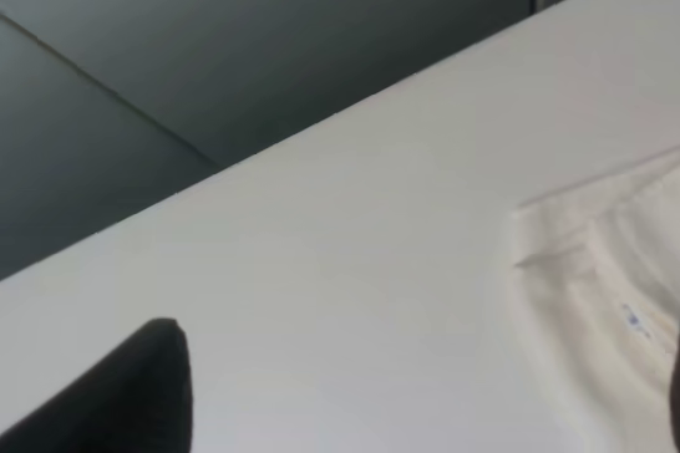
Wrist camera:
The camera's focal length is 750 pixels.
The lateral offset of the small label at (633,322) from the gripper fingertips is 13.4 cm to the right.
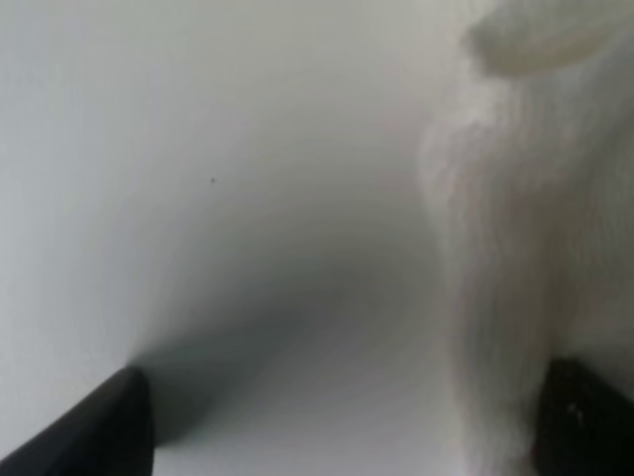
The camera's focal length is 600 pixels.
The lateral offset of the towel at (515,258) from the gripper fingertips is 3.2 cm to the right.
